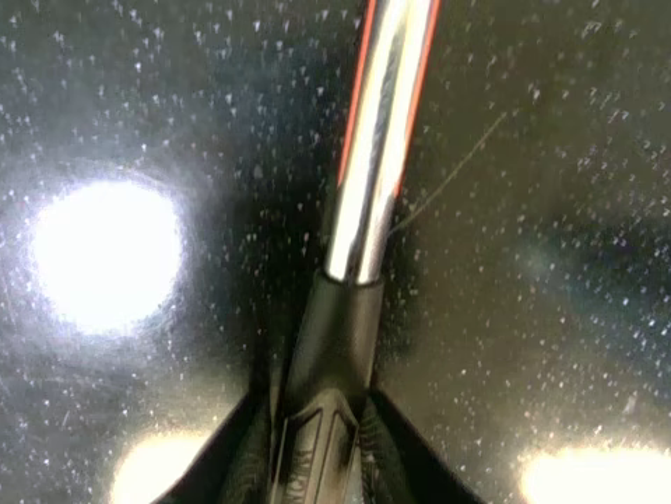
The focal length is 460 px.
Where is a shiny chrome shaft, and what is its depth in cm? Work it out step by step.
Position in the image: (401, 20)
Endpoints: (347, 131), (407, 144)
Size in the image = √((407 − 347)² + (144 − 131)²) = 61 px
Real size ≈ 1.0 cm
Depth = focal length × real size / size in the image = 460 × 1.0 / 61 = 7.5 cm
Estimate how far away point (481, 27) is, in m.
0.075
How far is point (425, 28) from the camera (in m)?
0.073
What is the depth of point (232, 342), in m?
0.089
